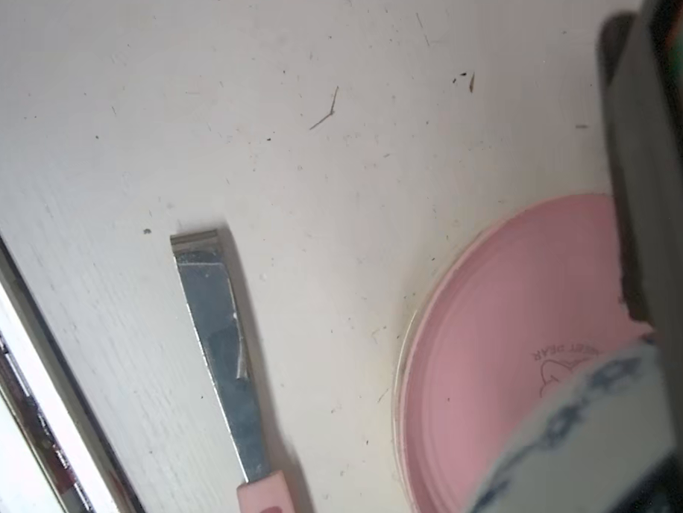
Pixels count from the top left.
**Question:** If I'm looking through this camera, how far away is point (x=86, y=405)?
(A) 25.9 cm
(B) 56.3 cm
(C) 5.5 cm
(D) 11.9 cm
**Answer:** (A) 25.9 cm

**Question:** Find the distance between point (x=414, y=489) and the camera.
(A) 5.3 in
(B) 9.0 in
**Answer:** (B) 9.0 in

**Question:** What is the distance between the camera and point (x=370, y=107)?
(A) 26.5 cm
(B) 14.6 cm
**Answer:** (A) 26.5 cm

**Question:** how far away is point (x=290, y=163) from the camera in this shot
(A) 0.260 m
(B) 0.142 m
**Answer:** (A) 0.260 m

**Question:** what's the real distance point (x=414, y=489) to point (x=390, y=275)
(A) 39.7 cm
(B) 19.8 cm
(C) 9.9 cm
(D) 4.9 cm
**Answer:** (C) 9.9 cm

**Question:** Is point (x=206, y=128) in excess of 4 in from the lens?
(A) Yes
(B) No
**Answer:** (A) Yes

